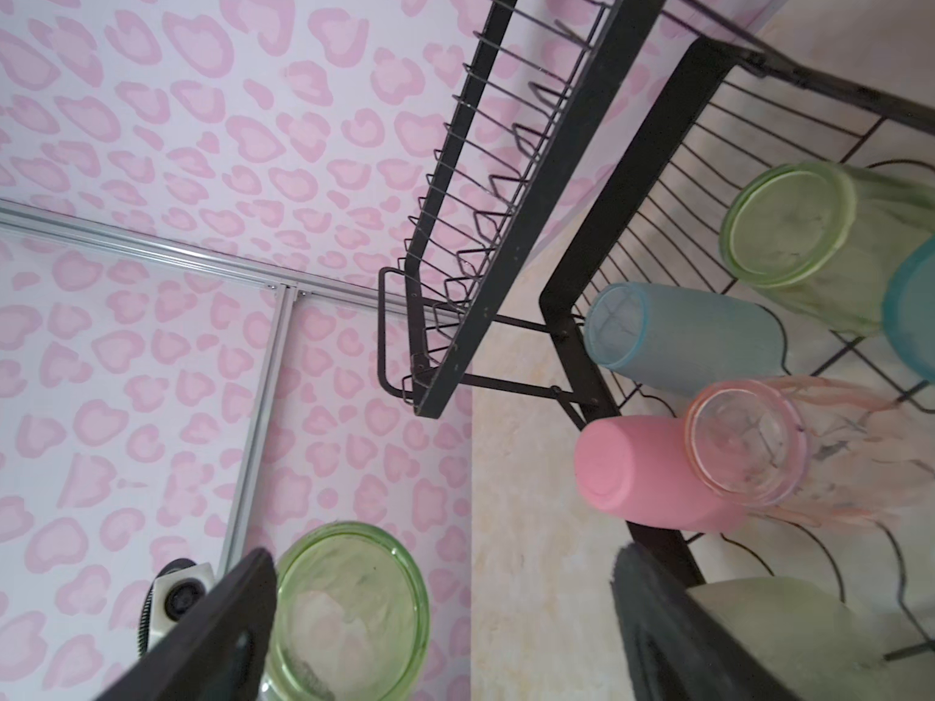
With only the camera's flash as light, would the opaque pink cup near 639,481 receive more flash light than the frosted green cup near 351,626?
No
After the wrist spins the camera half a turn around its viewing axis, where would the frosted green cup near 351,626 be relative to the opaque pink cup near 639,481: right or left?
Right
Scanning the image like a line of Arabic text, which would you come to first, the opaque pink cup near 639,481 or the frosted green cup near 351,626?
The opaque pink cup
